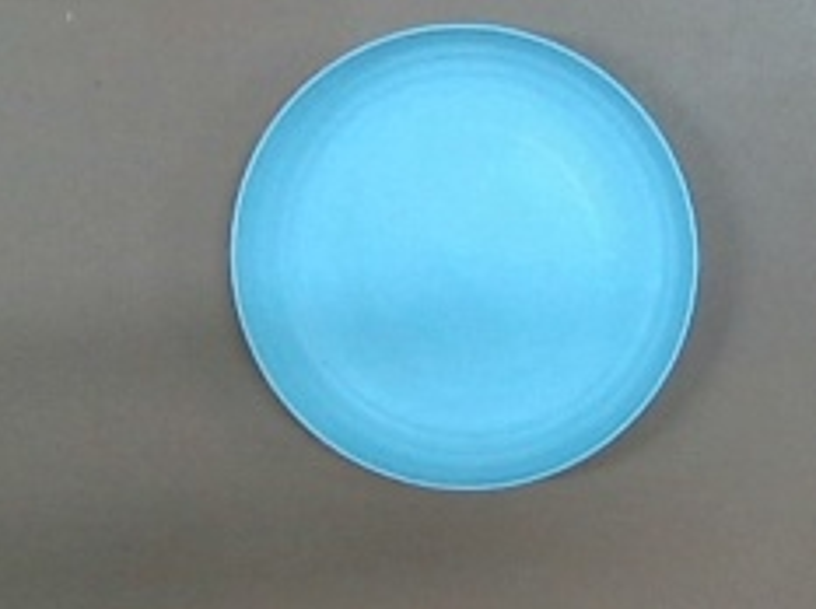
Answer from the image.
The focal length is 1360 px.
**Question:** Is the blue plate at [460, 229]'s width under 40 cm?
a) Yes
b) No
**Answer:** a

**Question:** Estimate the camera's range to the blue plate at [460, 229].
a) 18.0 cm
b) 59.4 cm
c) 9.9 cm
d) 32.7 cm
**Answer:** b

